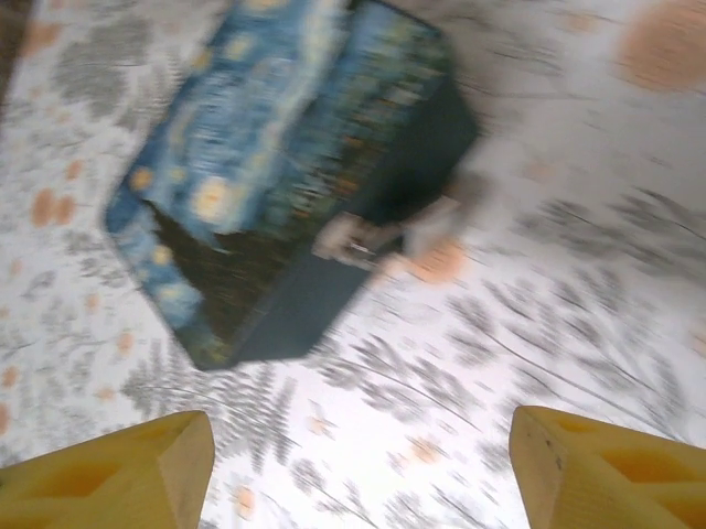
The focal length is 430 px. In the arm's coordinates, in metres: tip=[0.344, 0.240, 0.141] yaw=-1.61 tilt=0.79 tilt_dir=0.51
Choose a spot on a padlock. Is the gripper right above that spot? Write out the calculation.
Padlock: pixel (362, 237)
Going straight down, the gripper lands at: (484, 387)
Offset right in the image: about -0.040 m
Offset up in the image: about 0.067 m
Image right, in the arm's axes = (cos(yaw), sin(yaw)) = (cos(-1.61), sin(-1.61)) = (-0.039, -0.999)
Image up, in the arm's axes = (-sin(yaw), cos(yaw)) = (0.999, -0.039)
Move = offset right * image right + offset up * image up = -0.040 * (-0.039, -0.999) + 0.067 * (0.999, -0.039) = (0.068, 0.037) m
Goal = tip + move = (0.344, 0.240) + (0.068, 0.037) = (0.412, 0.277) m
Length of the move = sqrt(0.068^2 + 0.037^2) = 0.077 m
Lined up (within 0.02 m)? 0.077 >= 0.02, so no
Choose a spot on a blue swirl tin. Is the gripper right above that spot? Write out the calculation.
Blue swirl tin: pixel (276, 165)
Going straight down, the gripper lands at: (484, 387)
Offset right in the image: about -0.065 m
Offset up in the image: about 0.096 m
Image right, in the arm's axes = (cos(yaw), sin(yaw)) = (cos(-1.61), sin(-1.61)) = (-0.039, -0.999)
Image up, in the arm's axes = (-sin(yaw), cos(yaw)) = (0.999, -0.039)
Move = offset right * image right + offset up * image up = -0.065 * (-0.039, -0.999) + 0.096 * (0.999, -0.039) = (0.098, 0.061) m
Goal = tip + move = (0.344, 0.240) + (0.098, 0.061) = (0.442, 0.301) m
Length of the move = sqrt(0.098^2 + 0.061^2) = 0.115 m
Lined up (within 0.02 m)? 0.115 >= 0.02, so no
